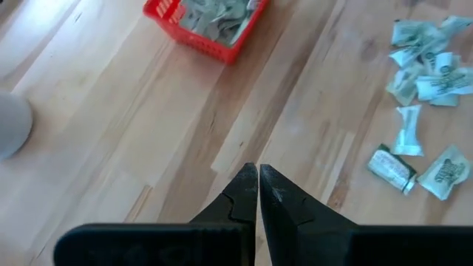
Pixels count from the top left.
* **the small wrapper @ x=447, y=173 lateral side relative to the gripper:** right
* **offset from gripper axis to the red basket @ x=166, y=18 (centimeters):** left by 9.5 / up by 8.8
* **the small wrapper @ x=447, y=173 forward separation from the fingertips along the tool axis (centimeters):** 13.6
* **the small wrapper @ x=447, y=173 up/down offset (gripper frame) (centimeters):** down by 7.3
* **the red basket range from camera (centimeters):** 27.8
